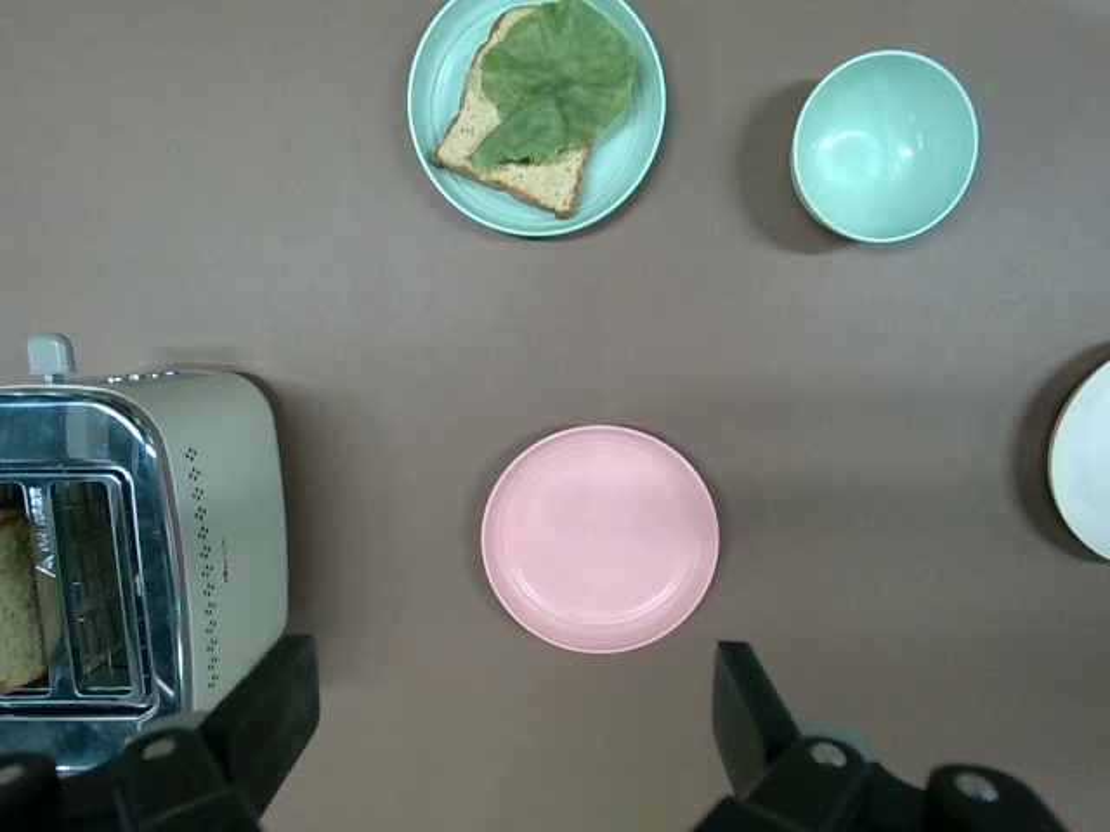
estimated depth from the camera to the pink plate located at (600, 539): 582 millimetres
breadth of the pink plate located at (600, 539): 201 millimetres
